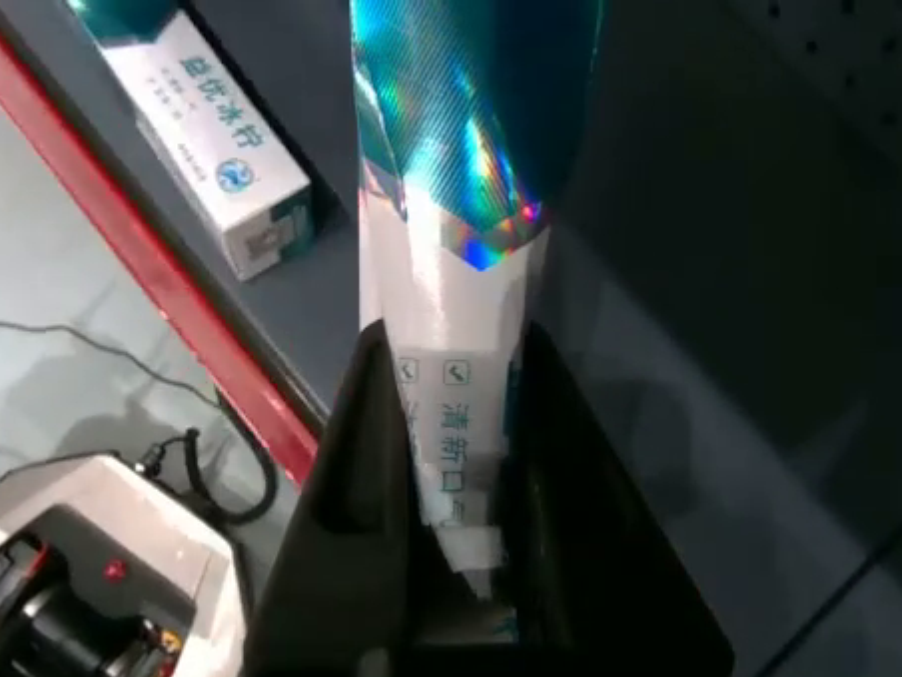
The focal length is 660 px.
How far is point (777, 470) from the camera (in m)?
0.272
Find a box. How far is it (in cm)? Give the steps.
Pixel: (230, 162)
Edges: (154, 144), (241, 88)
Size in pixels = sqrt((241 - 154)^2 + (144 - 88)^2) = 103 px
Real size: about 4.0 cm
Distance from the camera = focal length * real size / size in pixels = 660 * 4.0 / 103 = 25.6 cm
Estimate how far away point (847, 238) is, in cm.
30.3
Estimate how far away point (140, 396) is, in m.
1.228
